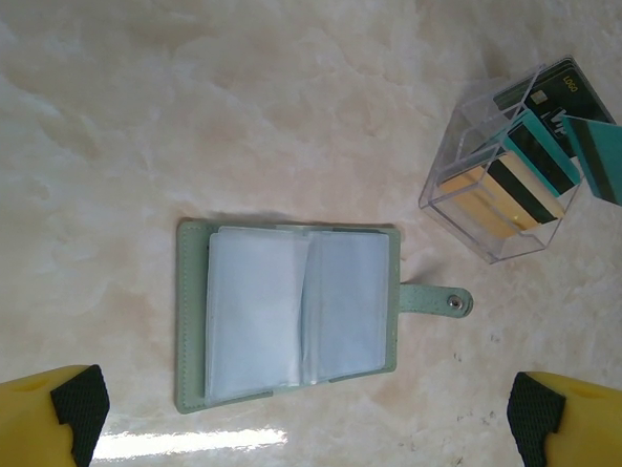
Determine the distance from the point at [556, 213] to the teal card at [615, 156]. Report lengths in cm.
7.8 centimeters.

Say the depth of the point at [214, 192]. Report lengths in cm.
23.2 centimeters.

I'd like the distance from the camera to the teal card at [615, 156]. Report lengths in cm.
25.5 centimeters.

In terms of depth, which comes first from the camera: the point at [81, 25] or the table at [238, 110]?
The point at [81, 25].

Please report the distance between the lens and the point at [556, 213]. Report lengths in cm.
32.6 centimeters.

